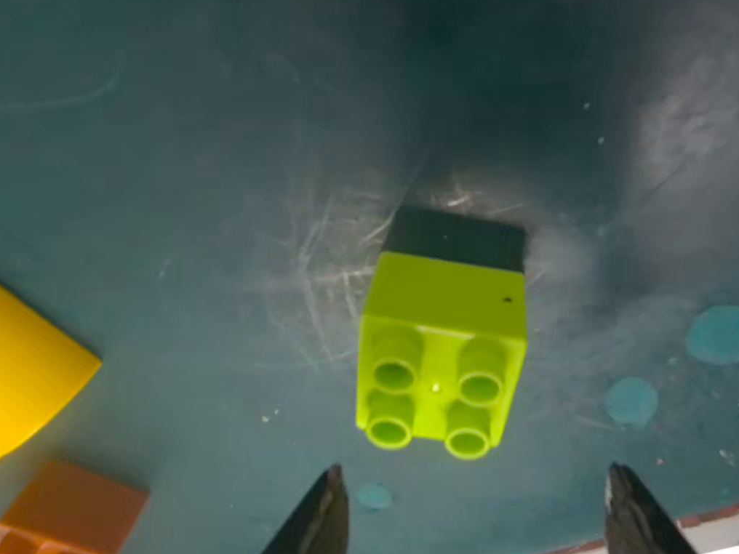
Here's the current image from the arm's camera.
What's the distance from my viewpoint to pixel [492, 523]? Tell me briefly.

The distance from the camera to pixel [492, 523] is 167 mm.

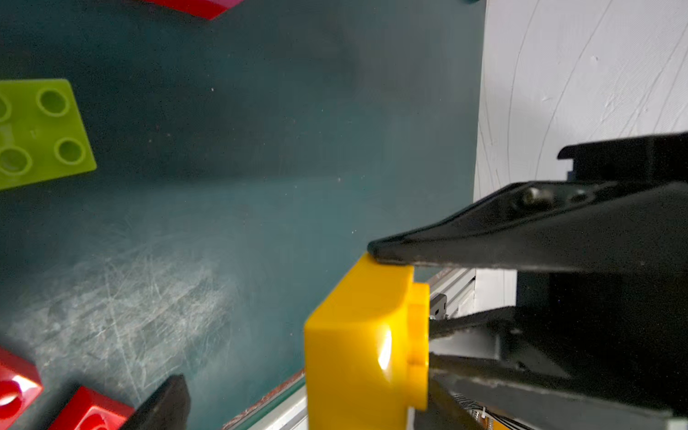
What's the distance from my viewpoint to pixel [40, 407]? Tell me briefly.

The distance from the camera to pixel [40, 407] is 109 mm.

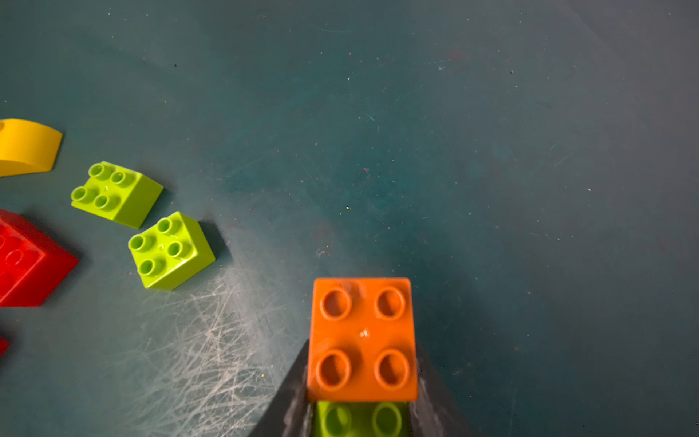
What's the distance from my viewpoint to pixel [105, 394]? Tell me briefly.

The distance from the camera to pixel [105, 394] is 141 mm.

